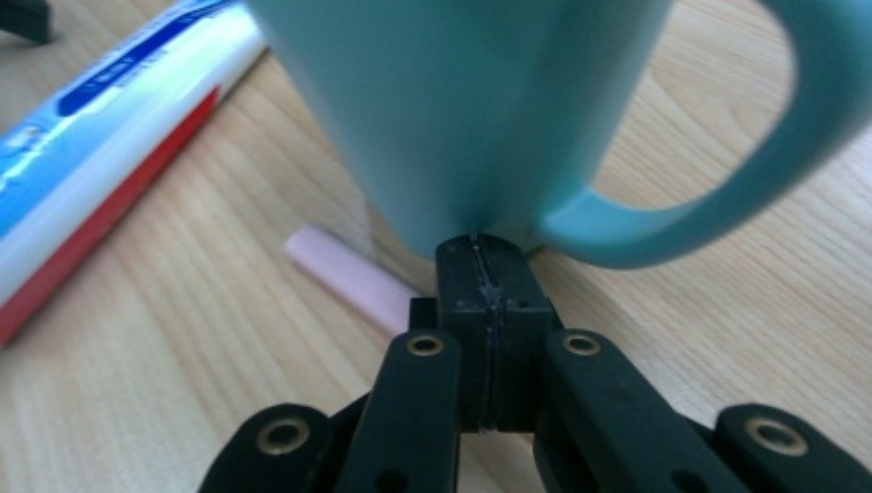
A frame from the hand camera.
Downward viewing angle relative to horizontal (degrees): 59
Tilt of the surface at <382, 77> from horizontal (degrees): 85
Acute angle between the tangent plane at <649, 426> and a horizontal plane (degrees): 41
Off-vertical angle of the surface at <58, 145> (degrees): 58
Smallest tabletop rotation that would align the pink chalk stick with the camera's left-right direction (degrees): 38
